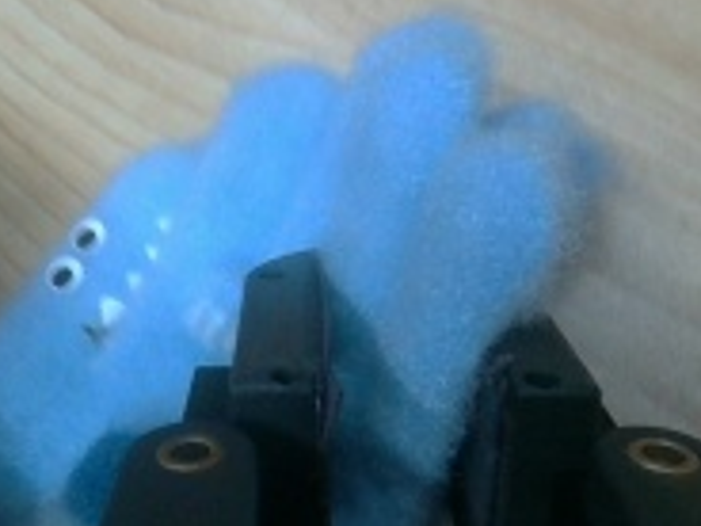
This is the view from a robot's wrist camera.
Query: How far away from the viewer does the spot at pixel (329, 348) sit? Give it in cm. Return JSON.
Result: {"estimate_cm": 9.0}
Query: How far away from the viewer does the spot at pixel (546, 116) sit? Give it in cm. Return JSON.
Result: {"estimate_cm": 13.3}
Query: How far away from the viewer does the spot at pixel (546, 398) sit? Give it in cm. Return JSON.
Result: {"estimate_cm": 7.5}
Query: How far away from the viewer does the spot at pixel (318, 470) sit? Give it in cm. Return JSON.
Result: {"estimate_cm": 7.4}
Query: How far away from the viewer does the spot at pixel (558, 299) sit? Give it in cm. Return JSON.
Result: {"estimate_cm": 12.1}
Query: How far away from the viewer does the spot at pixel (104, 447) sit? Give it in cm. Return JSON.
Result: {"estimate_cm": 9.6}
